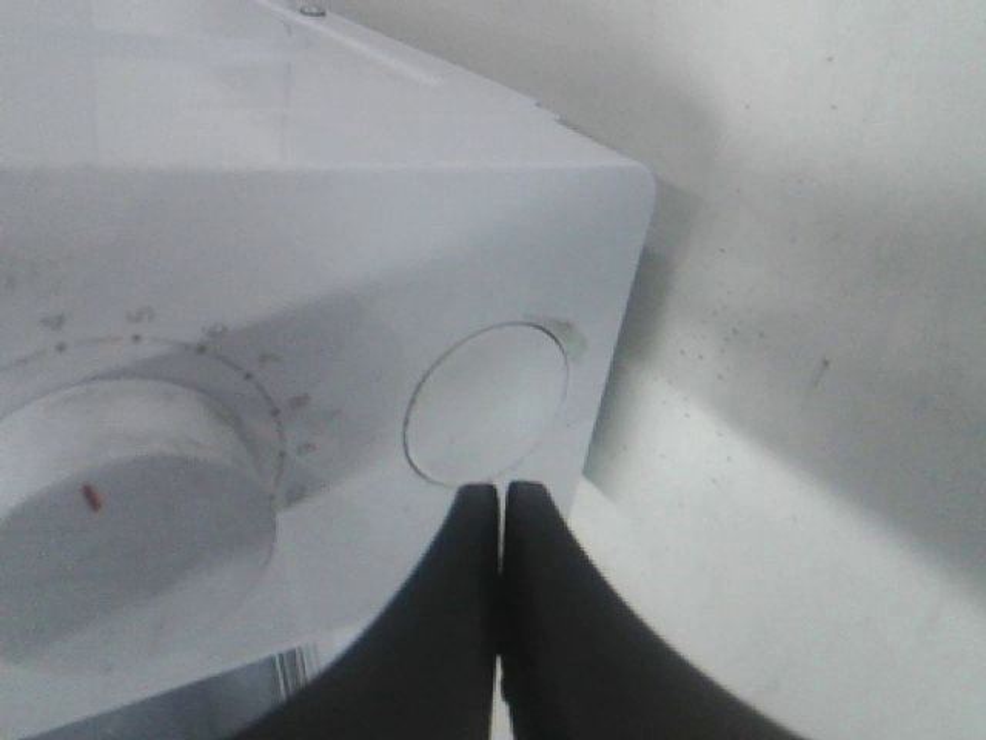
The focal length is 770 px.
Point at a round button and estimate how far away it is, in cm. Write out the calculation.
Position in the image: (487, 401)
Edge pixels: (419, 471), (553, 337)
Span in the image = sqrt((553 - 419)^2 + (471 - 337)^2) = 190 px
Real span: about 3.6 cm
Distance from the camera = focal length * real span / span in the image = 770 * 3.6 / 190 = 14.6 cm
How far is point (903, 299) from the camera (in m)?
0.12
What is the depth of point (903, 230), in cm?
12.2
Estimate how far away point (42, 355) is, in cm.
9.8
